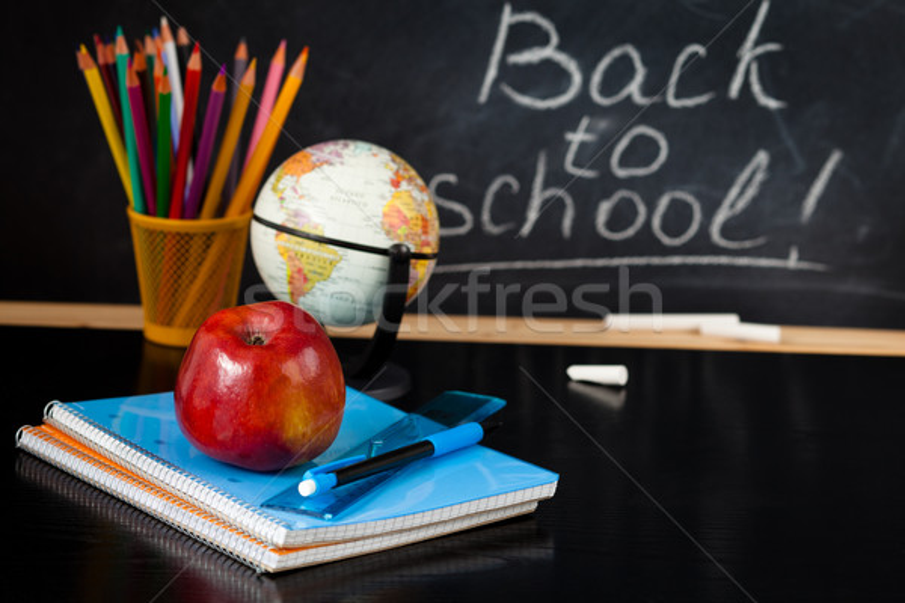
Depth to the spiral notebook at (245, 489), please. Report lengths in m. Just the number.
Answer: 0.674
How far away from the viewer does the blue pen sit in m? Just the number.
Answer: 0.685
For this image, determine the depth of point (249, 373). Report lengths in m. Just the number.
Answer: 0.685
